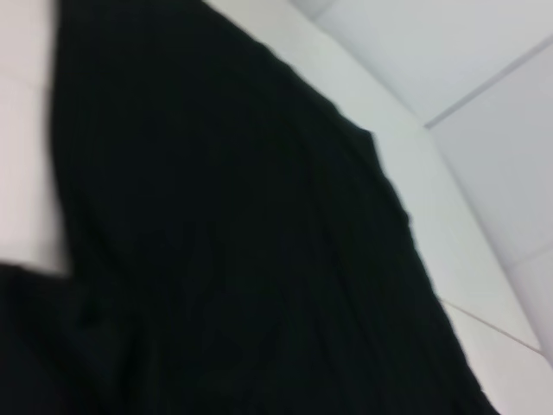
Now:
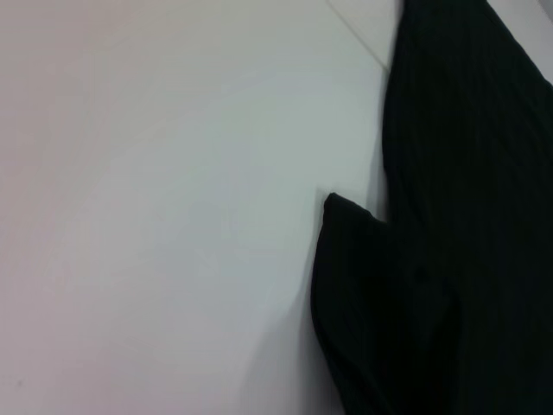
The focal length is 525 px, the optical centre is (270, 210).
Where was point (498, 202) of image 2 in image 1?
[212, 184]
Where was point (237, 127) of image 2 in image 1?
out of view
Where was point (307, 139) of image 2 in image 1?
out of view
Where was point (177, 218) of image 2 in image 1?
out of view
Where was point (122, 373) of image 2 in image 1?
out of view
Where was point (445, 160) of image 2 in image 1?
[138, 165]
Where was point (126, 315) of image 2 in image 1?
out of view
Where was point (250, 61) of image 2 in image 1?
out of view
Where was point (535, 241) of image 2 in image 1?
[259, 207]
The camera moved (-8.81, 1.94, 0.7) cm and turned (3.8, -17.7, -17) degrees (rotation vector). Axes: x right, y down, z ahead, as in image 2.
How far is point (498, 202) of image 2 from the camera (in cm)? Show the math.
Match in image 1: (212, 184)
Lens distortion: small
Without the rotation = (212, 184) rotated by (-3.8, 17.7, 17) degrees = (379, 227)
Parallax in x = 379 - 498 = -119 px
Pixels from centre = 379 - 270 = 109 px
Depth = (focal length * move right - pixels from centre * move ahead) / parallax = (525 * (-8.81) - 109 * 0.7) / (-119) = (-4625.25 - 76.3) / (-119) = -4701.55 / (-119) = 39.5 cm
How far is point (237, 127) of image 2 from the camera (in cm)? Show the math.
Match in image 1: out of view, so can't triangulate
Estimated depth ≈ 23.5 cm
